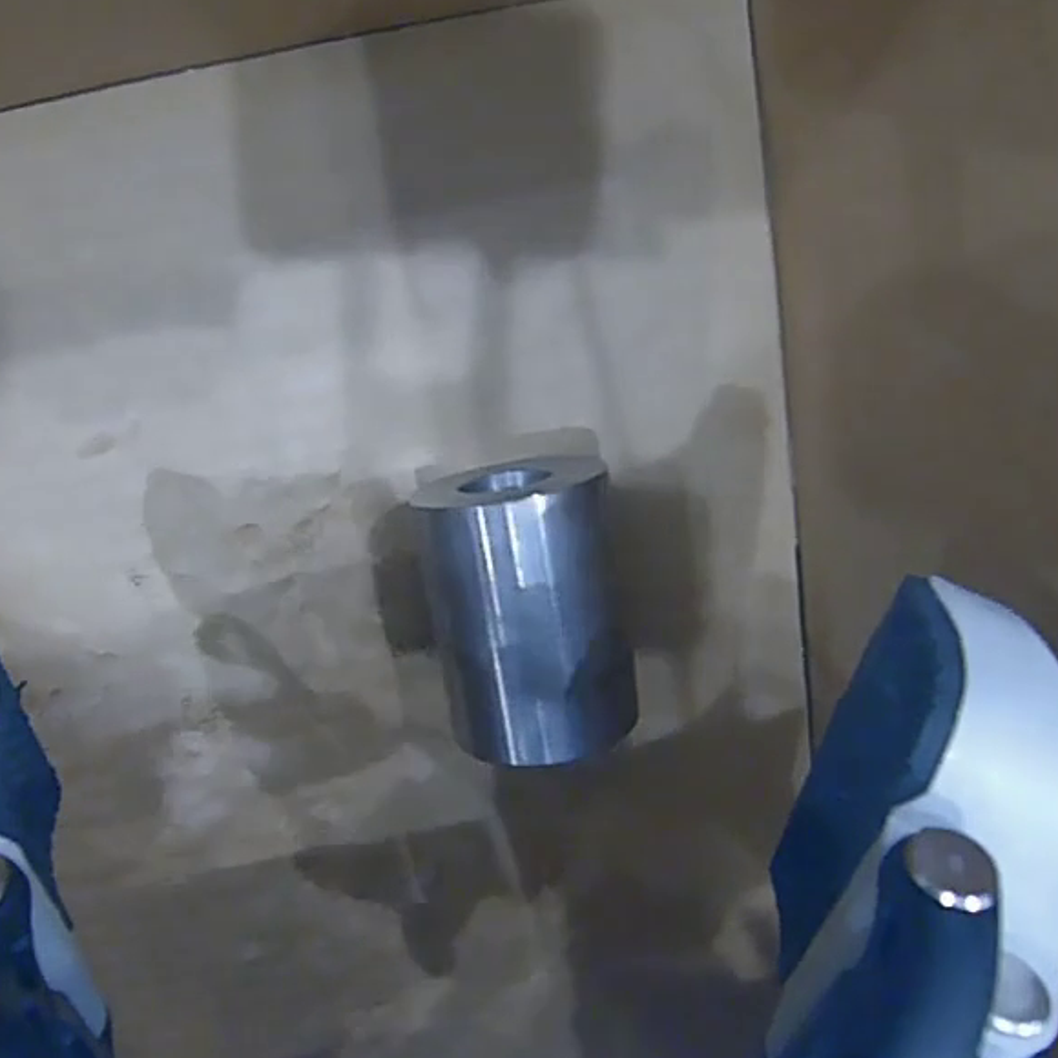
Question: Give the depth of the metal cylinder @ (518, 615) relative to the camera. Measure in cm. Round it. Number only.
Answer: 16

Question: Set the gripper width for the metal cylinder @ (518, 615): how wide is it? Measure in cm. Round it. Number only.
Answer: 3

